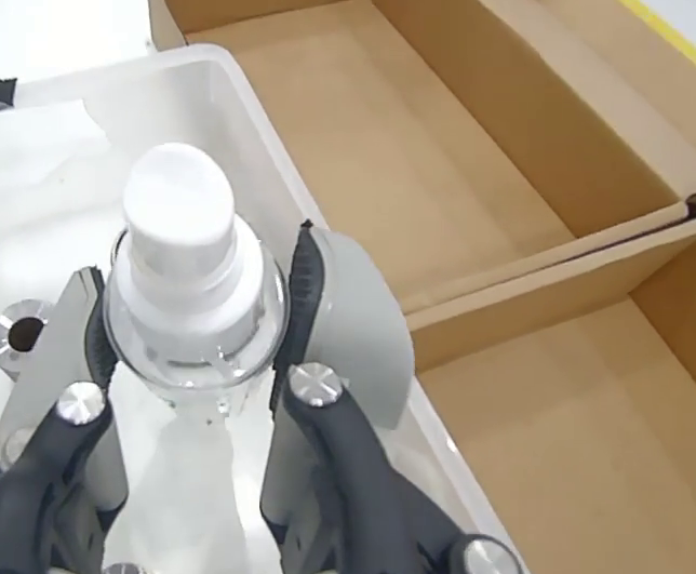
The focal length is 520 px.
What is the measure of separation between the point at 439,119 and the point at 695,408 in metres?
0.240

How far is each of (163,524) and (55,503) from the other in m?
0.190

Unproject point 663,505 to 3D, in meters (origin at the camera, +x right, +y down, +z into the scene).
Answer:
(0.157, 0.110, 0.293)

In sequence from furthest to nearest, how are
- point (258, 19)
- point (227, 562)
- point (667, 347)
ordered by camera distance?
point (258, 19) > point (667, 347) > point (227, 562)

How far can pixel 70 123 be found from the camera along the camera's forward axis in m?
0.245

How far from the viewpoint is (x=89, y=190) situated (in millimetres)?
290

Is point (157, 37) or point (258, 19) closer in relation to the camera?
point (157, 37)

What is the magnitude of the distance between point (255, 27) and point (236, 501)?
365 millimetres

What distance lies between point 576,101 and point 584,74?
0.209 ft

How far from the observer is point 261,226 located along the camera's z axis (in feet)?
0.883

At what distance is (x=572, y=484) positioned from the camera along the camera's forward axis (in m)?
0.288

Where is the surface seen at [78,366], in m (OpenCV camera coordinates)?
(-0.051, 0.016, 0.090)

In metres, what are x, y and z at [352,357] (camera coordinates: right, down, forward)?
(0.000, 0.014, 0.107)

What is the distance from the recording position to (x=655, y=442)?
0.310 meters

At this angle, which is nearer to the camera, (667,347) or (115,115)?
(115,115)

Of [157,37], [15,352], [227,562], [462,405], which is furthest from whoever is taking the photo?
[157,37]

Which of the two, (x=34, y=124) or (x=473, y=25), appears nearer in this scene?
(x=34, y=124)

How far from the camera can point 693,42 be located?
163.0 cm

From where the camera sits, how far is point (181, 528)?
0.234 metres

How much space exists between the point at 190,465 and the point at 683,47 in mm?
1856

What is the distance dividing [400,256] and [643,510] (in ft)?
0.588

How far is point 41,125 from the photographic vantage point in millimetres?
237

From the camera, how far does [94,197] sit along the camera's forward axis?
296 mm
